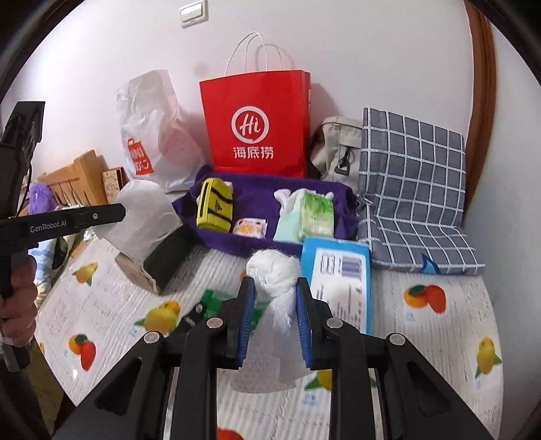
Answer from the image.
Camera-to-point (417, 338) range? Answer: Approximately 200 millimetres
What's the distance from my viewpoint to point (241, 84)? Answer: Approximately 348 millimetres
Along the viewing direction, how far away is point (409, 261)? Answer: Approximately 271 millimetres
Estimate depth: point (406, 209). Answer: Approximately 357 millimetres
